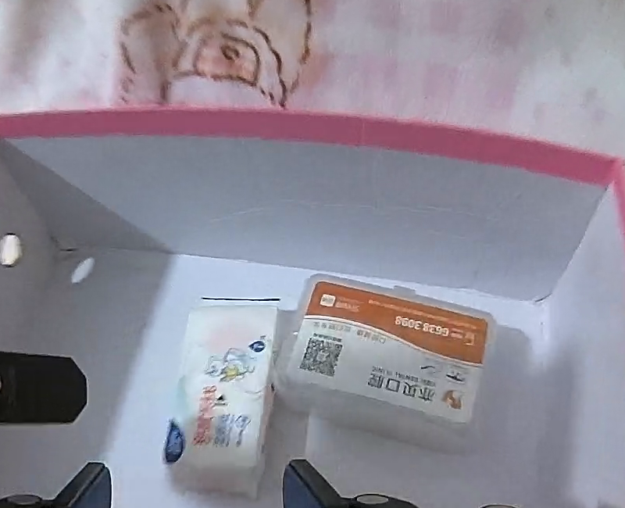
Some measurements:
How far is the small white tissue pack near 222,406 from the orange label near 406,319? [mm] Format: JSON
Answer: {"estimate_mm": 86}
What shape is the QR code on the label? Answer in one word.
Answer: Square
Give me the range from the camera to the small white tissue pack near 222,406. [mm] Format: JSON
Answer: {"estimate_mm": 237}
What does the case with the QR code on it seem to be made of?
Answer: It seems to be made of clear or translucent plastic.
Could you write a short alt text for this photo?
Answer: A gripper reaches into a pink-rimmed white box holding a small white packet and a plastic case with a printed label.
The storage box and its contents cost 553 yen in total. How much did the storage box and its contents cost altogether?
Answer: 553 yen
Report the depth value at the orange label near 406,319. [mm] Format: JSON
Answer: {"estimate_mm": 243}
